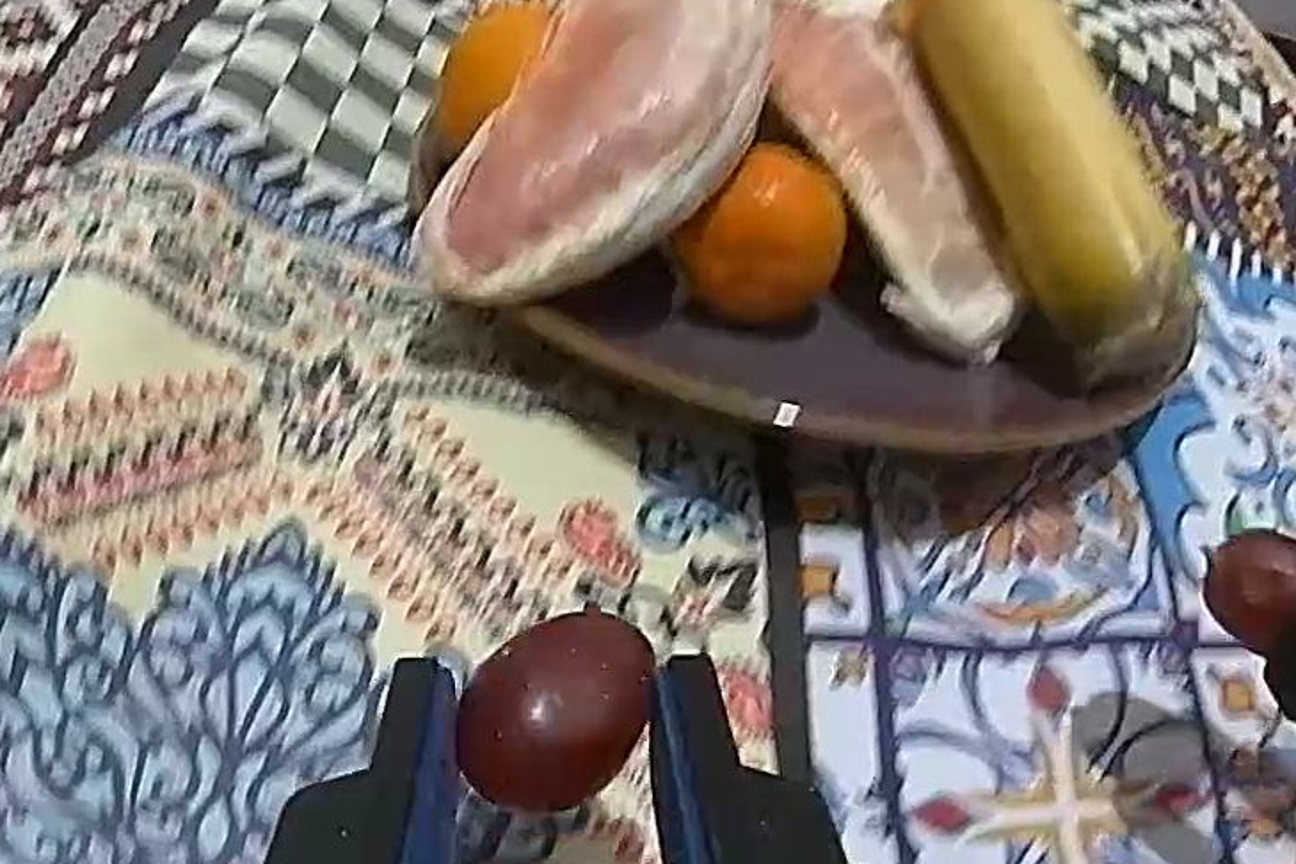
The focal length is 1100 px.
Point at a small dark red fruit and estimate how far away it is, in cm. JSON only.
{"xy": [553, 712], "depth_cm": 11.4}
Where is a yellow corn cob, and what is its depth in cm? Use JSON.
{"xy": [1037, 125], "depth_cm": 21.0}
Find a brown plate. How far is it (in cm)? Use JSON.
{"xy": [841, 374], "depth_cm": 22.1}
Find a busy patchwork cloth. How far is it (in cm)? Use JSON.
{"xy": [132, 374], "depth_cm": 18.1}
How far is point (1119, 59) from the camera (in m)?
0.363
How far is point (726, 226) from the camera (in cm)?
21.4
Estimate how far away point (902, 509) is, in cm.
20.9
